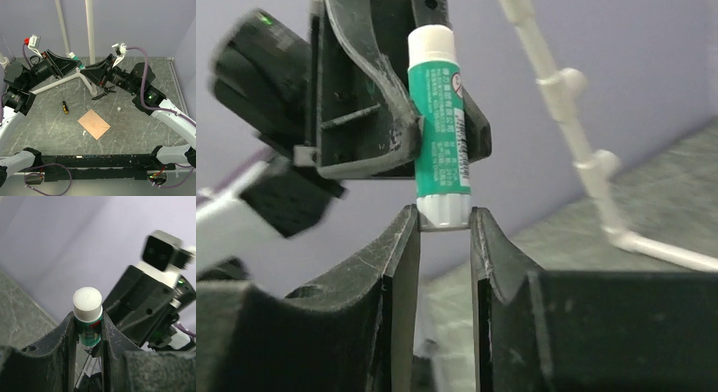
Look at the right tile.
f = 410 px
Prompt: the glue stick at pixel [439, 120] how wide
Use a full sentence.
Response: The width of the glue stick at pixel [439, 120] is 1.5 cm.

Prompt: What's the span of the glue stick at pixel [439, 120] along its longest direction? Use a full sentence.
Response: The estimate for the length of the glue stick at pixel [439, 120] is 7.4 cm.

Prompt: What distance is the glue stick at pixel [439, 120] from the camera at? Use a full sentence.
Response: The glue stick at pixel [439, 120] lies at roughly 14.1 cm from the camera.

